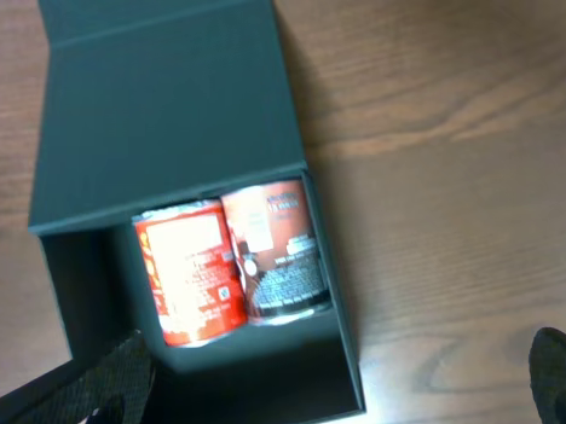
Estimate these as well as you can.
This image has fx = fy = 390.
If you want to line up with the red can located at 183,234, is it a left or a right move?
Left
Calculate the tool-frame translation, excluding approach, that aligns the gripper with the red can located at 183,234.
11.0 centimetres left, 6.0 centimetres down
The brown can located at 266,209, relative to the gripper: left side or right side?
Left
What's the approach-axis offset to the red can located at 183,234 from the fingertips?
Roughly 18.0 centimetres
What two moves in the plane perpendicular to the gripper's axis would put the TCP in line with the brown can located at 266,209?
4.9 centimetres left, 4.2 centimetres down
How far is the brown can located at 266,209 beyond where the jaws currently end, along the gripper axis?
Roughly 18.6 centimetres
